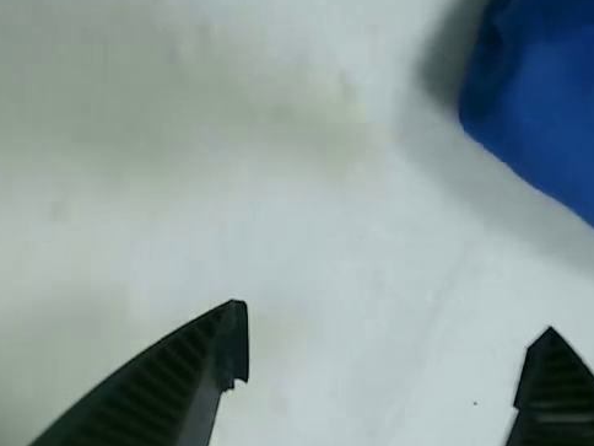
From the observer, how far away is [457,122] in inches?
6.67

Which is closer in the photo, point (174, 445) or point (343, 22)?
point (174, 445)

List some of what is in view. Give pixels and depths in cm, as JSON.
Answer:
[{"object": "folded blue shirt", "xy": [574, 106], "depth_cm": 14.2}, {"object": "bare counter", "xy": [120, 130], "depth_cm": 15.9}]

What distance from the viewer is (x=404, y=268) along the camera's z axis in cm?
17.7

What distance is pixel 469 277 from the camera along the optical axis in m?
0.180

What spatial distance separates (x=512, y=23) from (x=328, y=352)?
0.108 metres

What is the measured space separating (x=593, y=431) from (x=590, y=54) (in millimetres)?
91

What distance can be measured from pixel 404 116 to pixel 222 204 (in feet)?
0.198

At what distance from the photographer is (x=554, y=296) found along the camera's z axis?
185 mm

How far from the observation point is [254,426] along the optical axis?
18.2 cm

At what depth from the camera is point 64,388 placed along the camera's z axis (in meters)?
0.172

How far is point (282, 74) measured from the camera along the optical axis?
0.161 meters

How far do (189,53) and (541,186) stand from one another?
0.104 metres

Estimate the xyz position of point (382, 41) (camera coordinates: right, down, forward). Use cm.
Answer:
(2.5, -5.2, 16.3)

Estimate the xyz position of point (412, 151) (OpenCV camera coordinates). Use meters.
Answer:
(0.035, -0.022, 0.170)

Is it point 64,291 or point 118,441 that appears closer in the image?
point 118,441

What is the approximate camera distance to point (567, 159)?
146 mm
